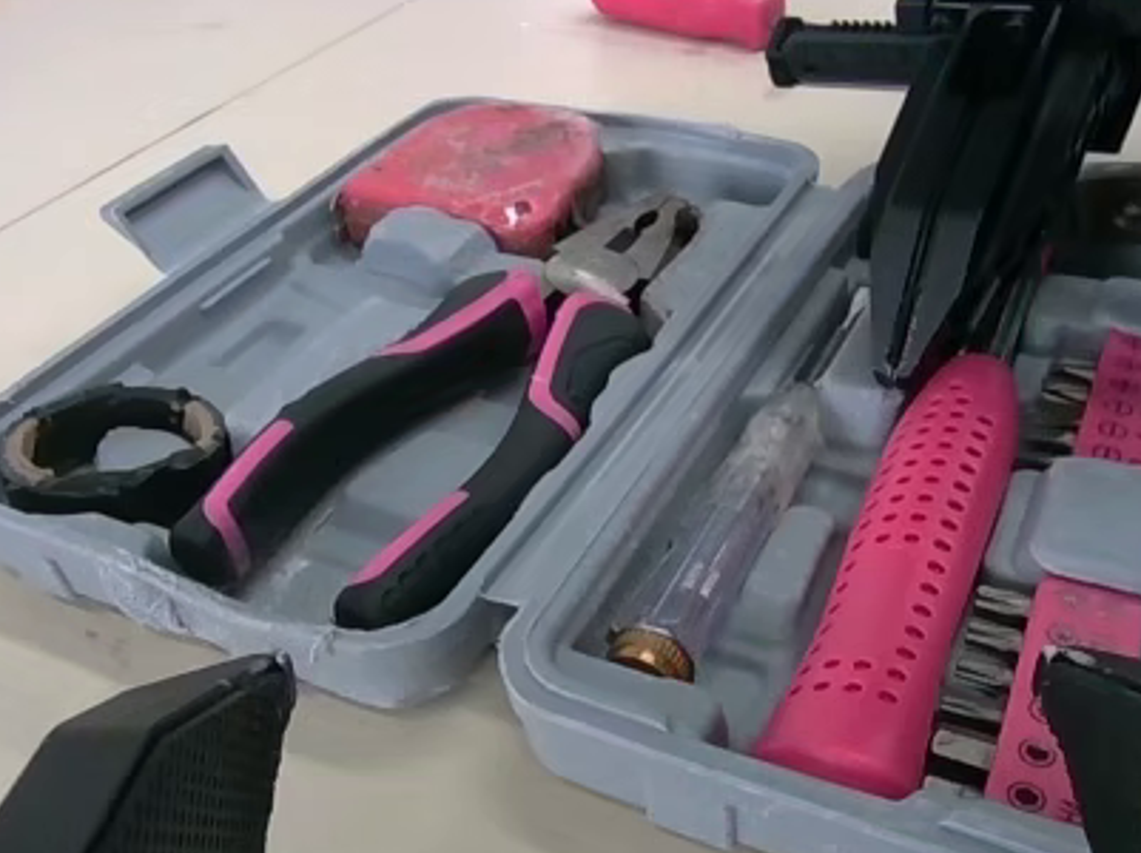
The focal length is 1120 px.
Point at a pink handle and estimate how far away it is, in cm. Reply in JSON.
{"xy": [855, 720], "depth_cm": 14.9}
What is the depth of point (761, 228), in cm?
25.7
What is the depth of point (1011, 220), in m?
0.204
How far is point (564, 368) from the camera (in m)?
0.223
